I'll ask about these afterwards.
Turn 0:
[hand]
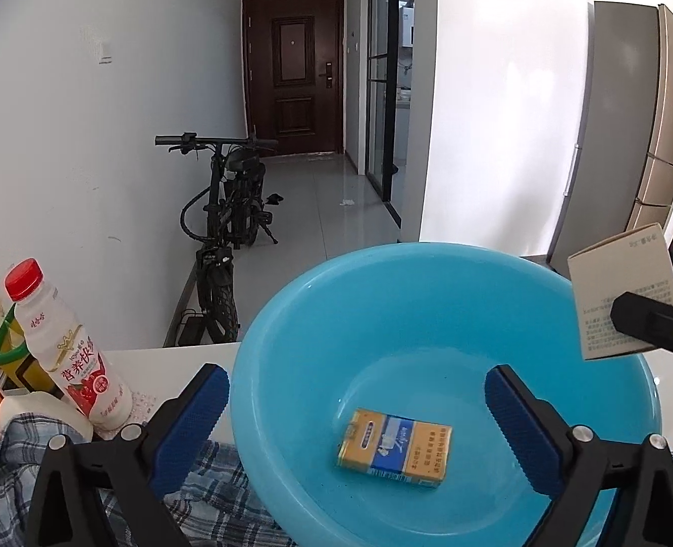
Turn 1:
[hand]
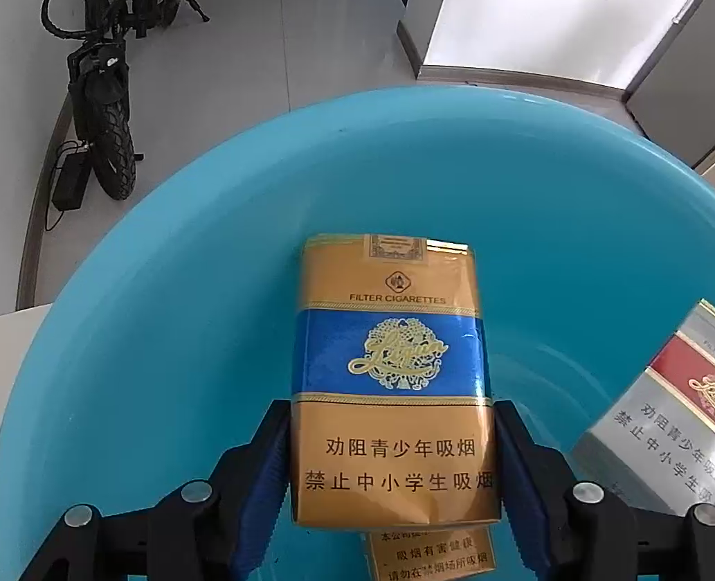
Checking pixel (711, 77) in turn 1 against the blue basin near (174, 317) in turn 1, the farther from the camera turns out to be pixel (711, 77) in turn 1.
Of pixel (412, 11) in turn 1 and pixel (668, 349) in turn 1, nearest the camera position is pixel (668, 349) in turn 1.
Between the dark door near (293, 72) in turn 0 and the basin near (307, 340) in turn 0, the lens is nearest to the basin.
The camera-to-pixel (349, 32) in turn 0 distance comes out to 2.74m.
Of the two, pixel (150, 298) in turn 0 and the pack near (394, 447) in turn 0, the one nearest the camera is the pack near (394, 447) in turn 0.
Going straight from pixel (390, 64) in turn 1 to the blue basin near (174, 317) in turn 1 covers 1.52m.
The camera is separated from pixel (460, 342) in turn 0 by 0.31m.
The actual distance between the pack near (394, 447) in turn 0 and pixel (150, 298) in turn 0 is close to 1.27m.
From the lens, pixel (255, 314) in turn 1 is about 0.13m away.
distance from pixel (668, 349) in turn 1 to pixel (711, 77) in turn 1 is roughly 1.65m
